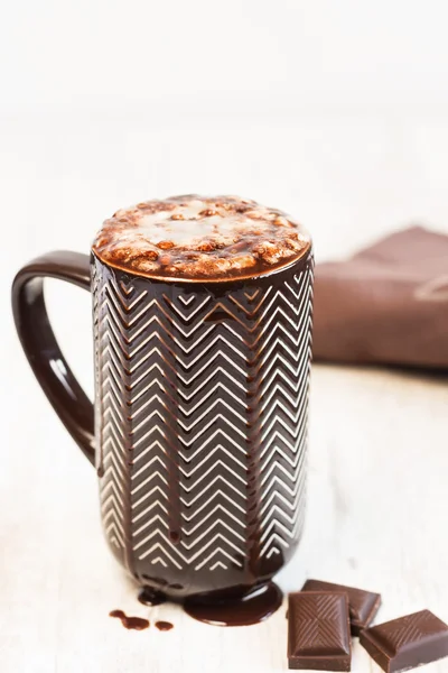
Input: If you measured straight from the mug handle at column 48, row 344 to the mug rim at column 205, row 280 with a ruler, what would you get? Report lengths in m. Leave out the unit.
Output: 0.112
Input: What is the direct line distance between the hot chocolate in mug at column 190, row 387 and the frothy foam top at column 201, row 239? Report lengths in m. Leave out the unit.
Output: 0.056
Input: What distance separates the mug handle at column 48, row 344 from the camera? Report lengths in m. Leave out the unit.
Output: 0.685
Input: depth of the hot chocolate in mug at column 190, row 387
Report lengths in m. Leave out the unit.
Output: 0.616
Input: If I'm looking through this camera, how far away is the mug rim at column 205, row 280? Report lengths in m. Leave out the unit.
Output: 0.598
